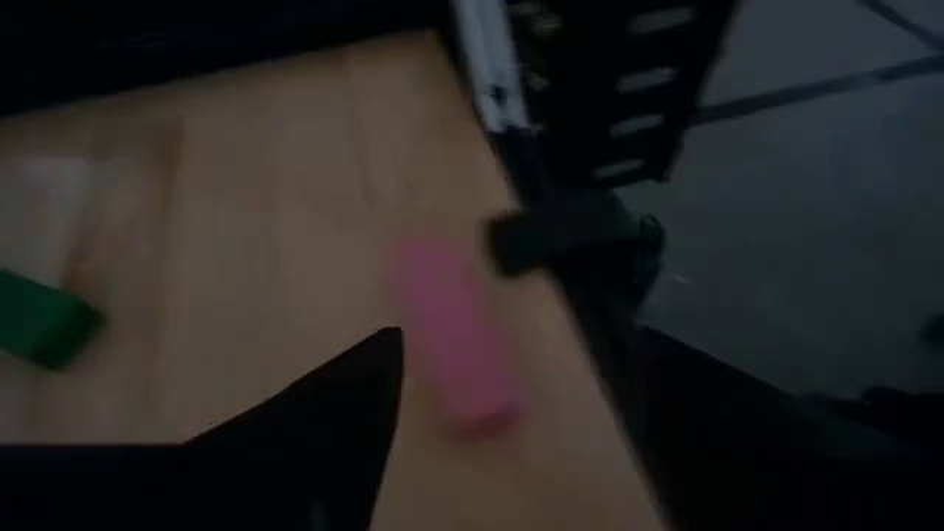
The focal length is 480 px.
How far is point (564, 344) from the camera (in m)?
0.17
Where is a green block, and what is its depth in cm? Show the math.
Position in the image: (43, 319)
Edge pixels: (29, 361), (55, 288)
Size in the image = √((55 − 29)² + (361 − 288)²) = 77 px
Physical size ≈ 2.8 cm
Distance = focal length × physical size ÷ size in the image = 480 × 2.8 ÷ 77 = 17.5 cm
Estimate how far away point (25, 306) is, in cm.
18.0
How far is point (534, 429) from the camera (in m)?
0.16
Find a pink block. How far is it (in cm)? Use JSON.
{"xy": [453, 338], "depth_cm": 17.5}
